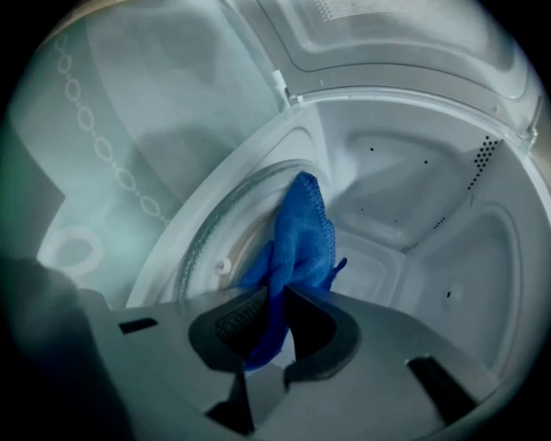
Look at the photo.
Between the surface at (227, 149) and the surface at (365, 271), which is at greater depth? The surface at (365, 271)
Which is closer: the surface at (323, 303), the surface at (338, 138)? The surface at (323, 303)
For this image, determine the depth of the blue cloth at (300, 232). 114 millimeters
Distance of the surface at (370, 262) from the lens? 242 millimeters
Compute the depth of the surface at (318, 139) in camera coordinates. 127 millimeters
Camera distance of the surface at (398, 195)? 147 millimeters
